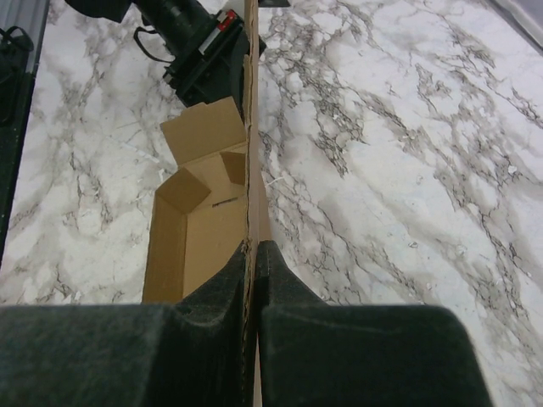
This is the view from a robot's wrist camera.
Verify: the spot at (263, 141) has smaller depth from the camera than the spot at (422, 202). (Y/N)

N

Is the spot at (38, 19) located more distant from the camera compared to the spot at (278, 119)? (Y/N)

Y

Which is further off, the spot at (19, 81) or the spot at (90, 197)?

the spot at (19, 81)

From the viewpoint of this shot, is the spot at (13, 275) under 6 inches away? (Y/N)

N

